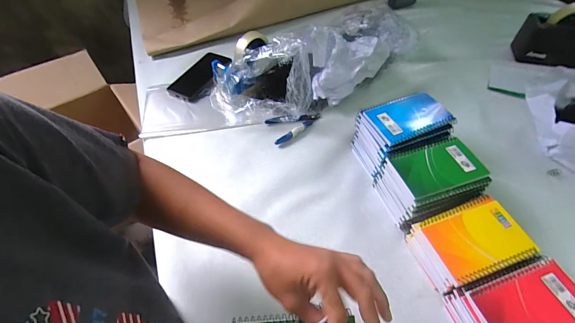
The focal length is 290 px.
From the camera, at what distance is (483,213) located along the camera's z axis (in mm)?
422

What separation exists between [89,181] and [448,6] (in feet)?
3.48

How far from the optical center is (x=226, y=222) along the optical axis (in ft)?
1.04

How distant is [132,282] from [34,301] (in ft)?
0.25

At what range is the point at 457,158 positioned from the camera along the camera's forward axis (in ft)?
1.52

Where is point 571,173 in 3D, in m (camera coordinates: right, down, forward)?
(0.509, 0.021, 0.528)

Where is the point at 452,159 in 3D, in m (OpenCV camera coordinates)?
(0.261, -0.004, 0.467)

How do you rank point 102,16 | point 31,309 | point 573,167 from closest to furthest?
point 31,309
point 573,167
point 102,16

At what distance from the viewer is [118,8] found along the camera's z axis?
1.16m

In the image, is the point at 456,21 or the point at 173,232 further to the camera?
the point at 456,21

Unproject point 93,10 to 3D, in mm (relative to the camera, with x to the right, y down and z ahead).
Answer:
(-739, -574, 1122)

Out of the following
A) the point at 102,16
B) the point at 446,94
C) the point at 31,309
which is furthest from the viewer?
the point at 102,16

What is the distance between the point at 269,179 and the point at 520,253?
1.262 ft

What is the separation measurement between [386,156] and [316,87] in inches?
9.17

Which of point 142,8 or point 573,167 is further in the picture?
point 142,8

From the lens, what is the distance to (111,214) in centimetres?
28.4

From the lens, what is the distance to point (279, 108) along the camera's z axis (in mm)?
621

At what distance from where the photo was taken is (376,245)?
46.6cm

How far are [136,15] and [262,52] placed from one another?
0.63 metres

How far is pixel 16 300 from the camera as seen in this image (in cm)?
15.7

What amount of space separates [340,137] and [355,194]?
0.13m

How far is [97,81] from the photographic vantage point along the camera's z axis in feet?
2.96
